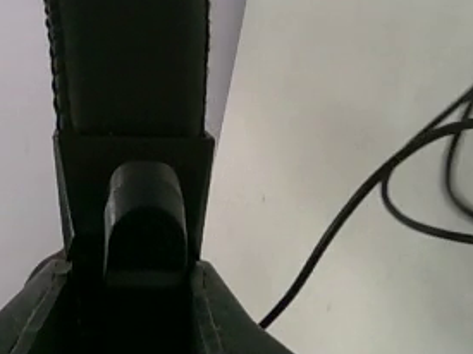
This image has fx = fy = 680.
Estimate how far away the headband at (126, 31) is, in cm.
12.9
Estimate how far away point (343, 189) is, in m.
0.445
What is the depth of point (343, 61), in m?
0.476
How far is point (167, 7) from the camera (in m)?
0.127
